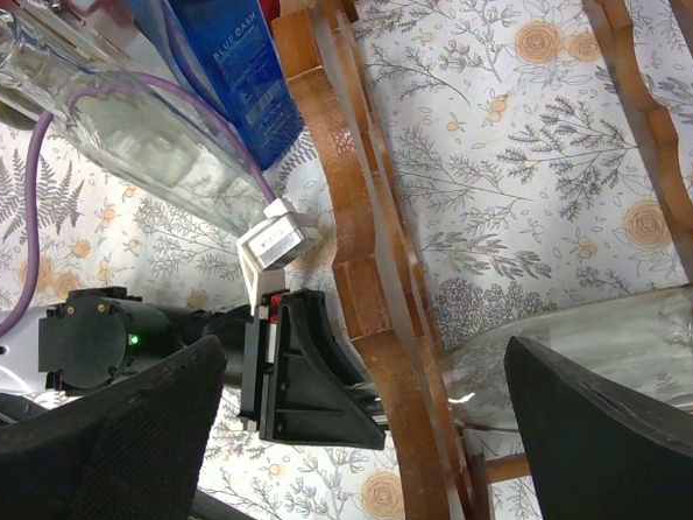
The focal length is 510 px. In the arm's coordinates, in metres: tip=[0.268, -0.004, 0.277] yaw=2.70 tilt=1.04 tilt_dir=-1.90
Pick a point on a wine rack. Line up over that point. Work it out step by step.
Wine rack: pixel (360, 280)
Going straight down, the gripper lands at: (436, 357)
Error right in the image ≈ -0.004 m
Error up in the image ≈ 0.022 m
Image right, in the arm's axes = (cos(yaw), sin(yaw)) = (cos(2.70), sin(2.70)) = (-0.904, 0.427)
Image up, in the arm's axes = (-sin(yaw), cos(yaw)) = (-0.427, -0.904)
Move = error right * image right + error up * image up = -0.004 * (-0.904, 0.427) + 0.022 * (-0.427, -0.904) = (-0.006, -0.022) m
Goal = tip + move = (0.268, -0.004) + (-0.006, -0.022) = (0.262, -0.026) m
Length of the move = sqrt((-0.006)^2 + (-0.022)^2) = 0.023 m
Lined up before the move (within 0.02 m)? 0.023 >= 0.02, so no
